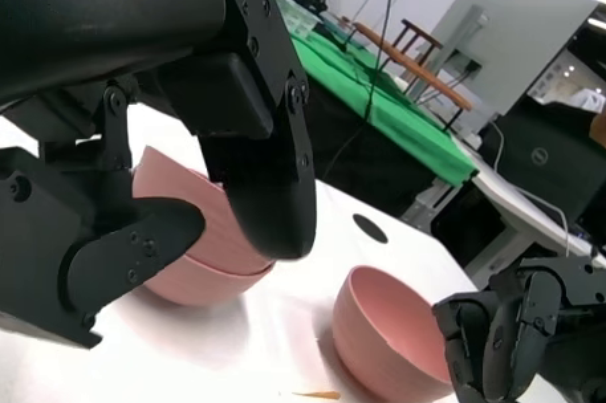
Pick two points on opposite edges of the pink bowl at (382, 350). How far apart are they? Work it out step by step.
Physical size ≈ 11.0 cm
Edges: (376, 269), (399, 402)
Apparent size = sqrt((399 - 376)^2 + (402 - 269)^2) = 135 px
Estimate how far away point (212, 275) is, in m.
0.323
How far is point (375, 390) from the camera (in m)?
0.386
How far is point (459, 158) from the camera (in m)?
1.280
